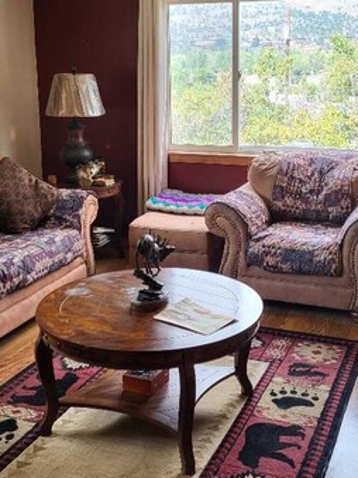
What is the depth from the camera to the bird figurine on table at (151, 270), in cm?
272.7
